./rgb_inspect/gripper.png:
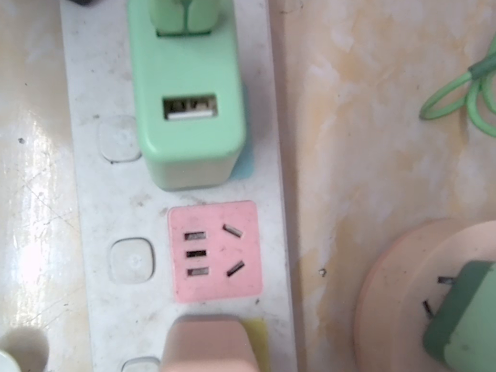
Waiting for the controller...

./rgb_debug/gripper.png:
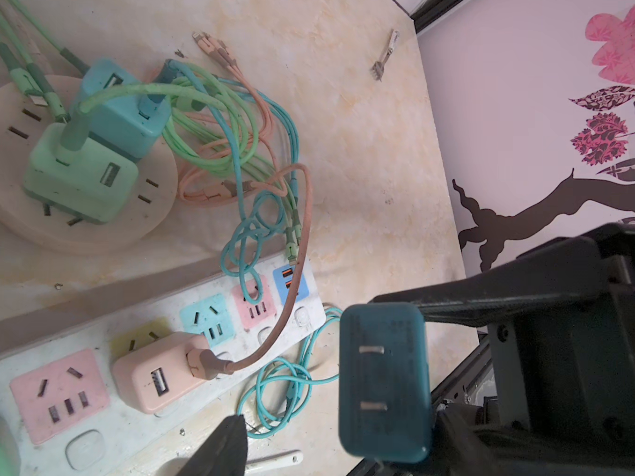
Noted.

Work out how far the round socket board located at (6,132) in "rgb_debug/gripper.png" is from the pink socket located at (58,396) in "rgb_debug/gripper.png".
~14 centimeters

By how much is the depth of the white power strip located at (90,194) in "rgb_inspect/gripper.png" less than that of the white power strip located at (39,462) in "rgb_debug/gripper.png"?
4 centimeters

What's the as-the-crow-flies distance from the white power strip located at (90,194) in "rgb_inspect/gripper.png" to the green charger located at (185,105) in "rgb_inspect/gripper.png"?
~6 centimeters

